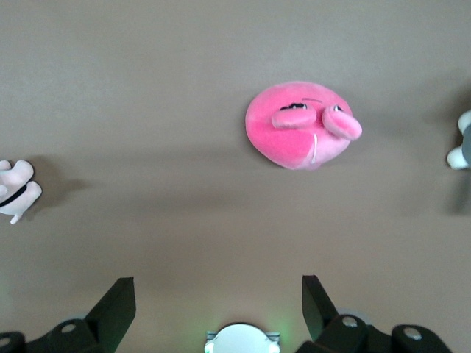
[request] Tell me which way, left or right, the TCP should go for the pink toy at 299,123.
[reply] right
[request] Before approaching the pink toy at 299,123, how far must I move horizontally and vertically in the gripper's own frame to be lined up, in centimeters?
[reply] right 10.2 cm / up 10.9 cm
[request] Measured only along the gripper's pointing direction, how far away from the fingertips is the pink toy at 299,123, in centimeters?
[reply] 25.6 cm
